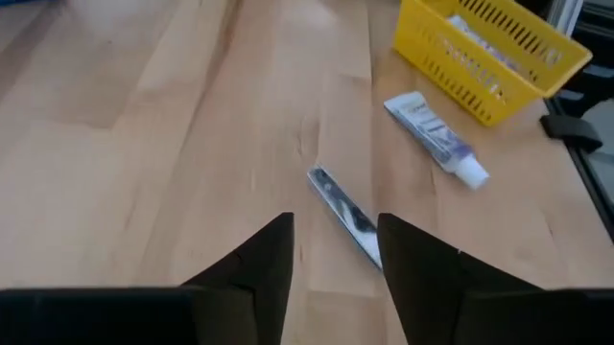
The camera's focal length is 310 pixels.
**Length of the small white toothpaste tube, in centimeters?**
10.0 centimeters

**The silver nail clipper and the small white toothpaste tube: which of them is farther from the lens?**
The small white toothpaste tube

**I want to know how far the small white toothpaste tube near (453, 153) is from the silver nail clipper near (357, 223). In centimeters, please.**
10.1 centimeters

